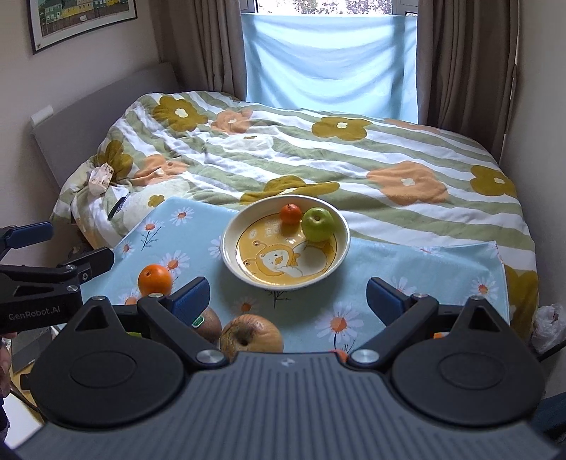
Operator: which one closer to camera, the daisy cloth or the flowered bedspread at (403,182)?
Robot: daisy cloth
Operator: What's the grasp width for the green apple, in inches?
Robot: 2.0
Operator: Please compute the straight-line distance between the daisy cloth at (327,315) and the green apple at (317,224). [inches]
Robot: 5.2
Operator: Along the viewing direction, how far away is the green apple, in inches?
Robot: 15.3
